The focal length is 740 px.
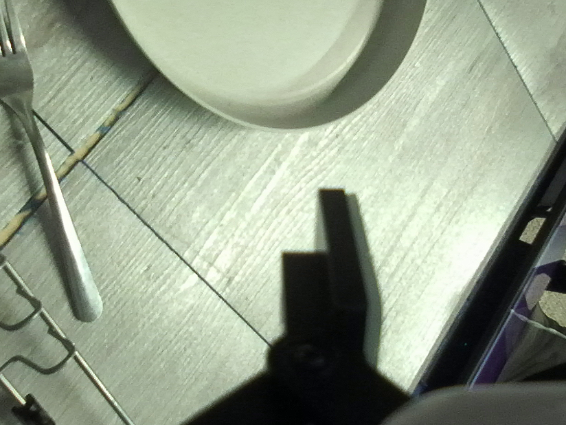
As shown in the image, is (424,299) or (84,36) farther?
(424,299)

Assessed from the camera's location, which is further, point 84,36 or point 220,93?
point 220,93

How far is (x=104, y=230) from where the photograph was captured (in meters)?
0.396

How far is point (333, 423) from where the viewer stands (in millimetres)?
94

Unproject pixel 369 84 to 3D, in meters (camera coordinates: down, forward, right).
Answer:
(-0.084, 0.487, 0.057)

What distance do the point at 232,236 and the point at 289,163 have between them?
0.202 ft

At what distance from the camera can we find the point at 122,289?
0.404m

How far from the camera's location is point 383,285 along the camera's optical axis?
0.522 m

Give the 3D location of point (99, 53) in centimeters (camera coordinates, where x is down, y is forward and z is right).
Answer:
(-8.3, 39.0, -9.7)

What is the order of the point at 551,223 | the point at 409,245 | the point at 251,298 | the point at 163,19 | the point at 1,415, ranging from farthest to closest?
the point at 551,223, the point at 409,245, the point at 251,298, the point at 163,19, the point at 1,415

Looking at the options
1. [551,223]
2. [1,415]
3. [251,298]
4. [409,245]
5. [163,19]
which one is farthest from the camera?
[551,223]

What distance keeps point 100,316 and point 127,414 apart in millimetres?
59

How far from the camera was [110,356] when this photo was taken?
0.401 m

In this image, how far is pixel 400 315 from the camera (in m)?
0.535

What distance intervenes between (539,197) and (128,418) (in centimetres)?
38.8

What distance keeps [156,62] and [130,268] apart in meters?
0.112

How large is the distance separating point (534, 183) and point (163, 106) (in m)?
0.346

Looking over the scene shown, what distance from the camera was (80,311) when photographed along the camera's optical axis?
15.17 inches

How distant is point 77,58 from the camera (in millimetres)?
383

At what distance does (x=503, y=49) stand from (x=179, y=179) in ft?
1.000

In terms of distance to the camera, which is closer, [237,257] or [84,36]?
[84,36]

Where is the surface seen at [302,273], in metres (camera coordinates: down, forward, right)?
(0.011, 0.130, 0.003)

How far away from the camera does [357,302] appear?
0.111 metres
